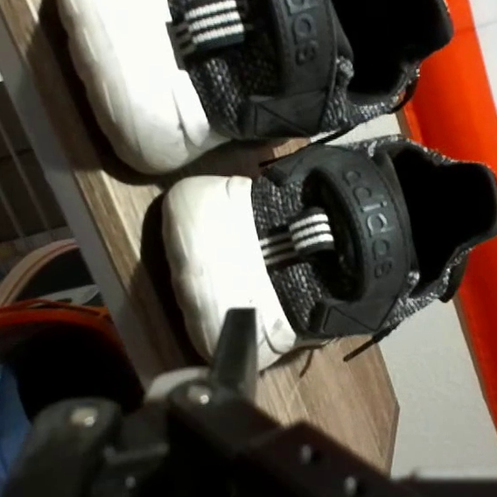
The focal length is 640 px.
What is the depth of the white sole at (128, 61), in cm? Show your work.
Actual span ~ 3.1 cm
Opposite edges: (81, 77), (171, 47)
Span in pixels = sqrt((171 - 81)**2 + (77 - 47)**2) = 95 px
Depth = focal length * actual span / span in pixels = 640 * 3.1 / 95 = 20.9 cm
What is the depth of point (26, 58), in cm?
22.7
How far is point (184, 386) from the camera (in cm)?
11.5
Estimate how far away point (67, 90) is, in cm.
22.9
